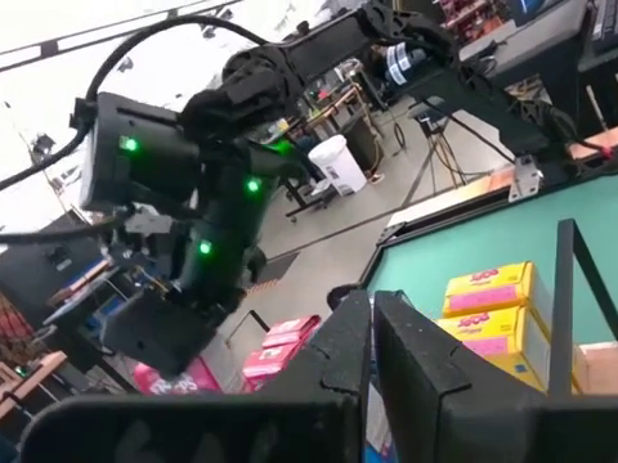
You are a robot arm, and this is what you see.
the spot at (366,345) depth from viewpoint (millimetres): 74
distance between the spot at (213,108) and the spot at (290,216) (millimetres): 4941
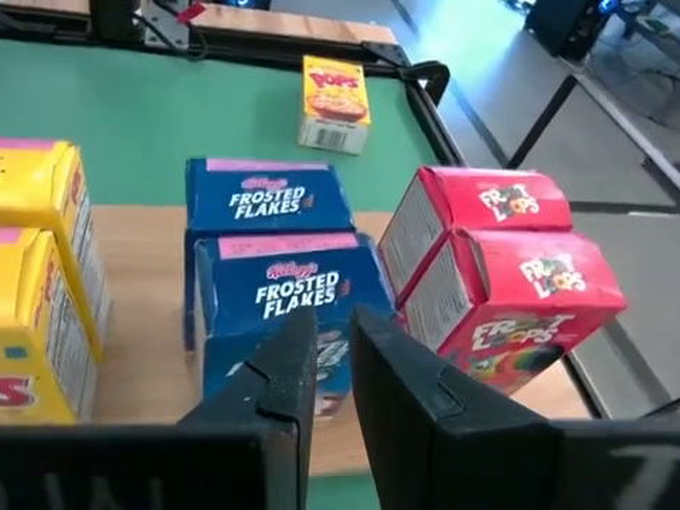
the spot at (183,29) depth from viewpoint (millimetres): 538
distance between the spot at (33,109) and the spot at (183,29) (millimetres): 214
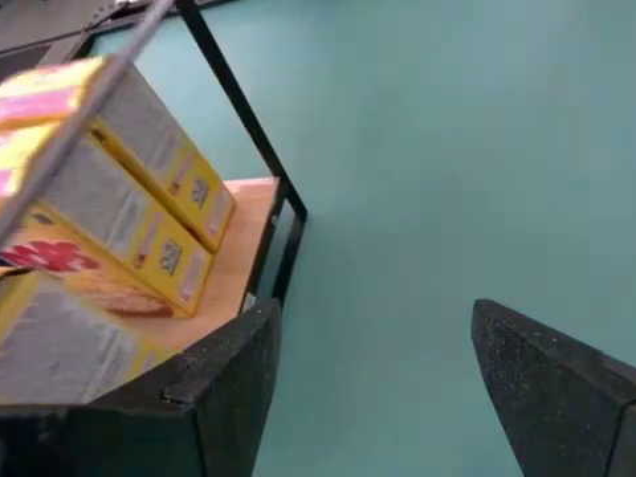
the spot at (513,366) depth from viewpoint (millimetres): 83
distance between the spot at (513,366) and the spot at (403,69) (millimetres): 377
